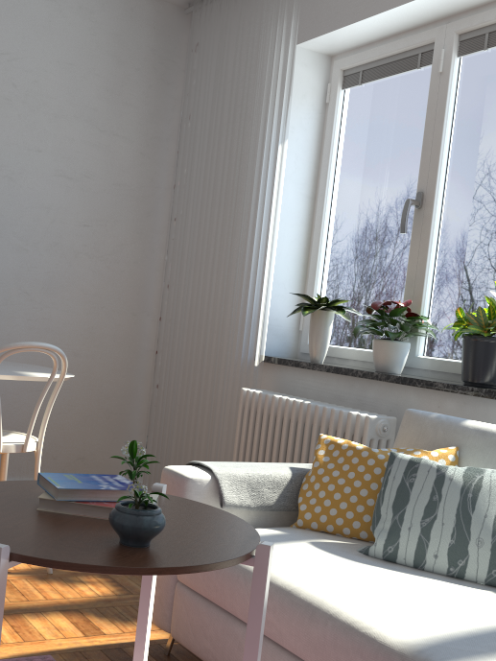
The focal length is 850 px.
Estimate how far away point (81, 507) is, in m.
1.632
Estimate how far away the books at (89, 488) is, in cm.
165.2
